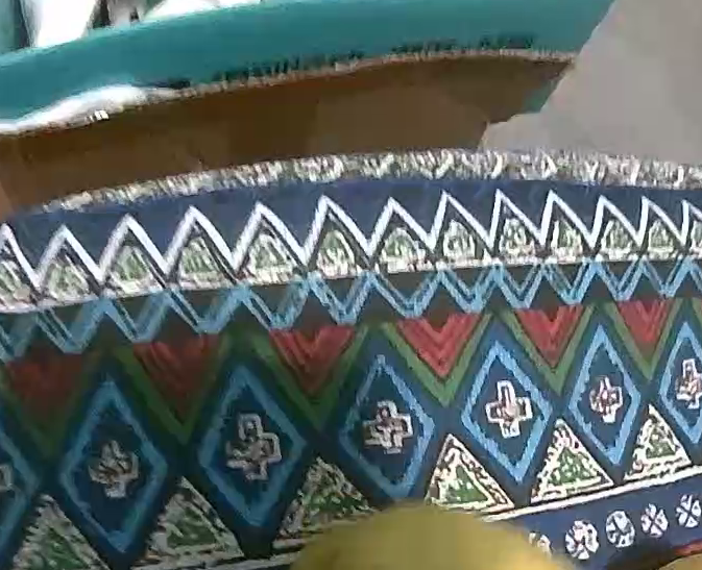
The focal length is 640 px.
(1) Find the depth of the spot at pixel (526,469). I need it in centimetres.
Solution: 17.1
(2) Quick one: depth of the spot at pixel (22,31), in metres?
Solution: 0.315
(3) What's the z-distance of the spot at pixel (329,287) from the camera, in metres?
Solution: 0.175
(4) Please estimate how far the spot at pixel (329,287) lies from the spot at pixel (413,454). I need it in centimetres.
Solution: 5.1
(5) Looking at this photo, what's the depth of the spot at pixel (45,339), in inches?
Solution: 6.0
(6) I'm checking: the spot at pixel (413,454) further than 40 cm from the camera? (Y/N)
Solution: N.
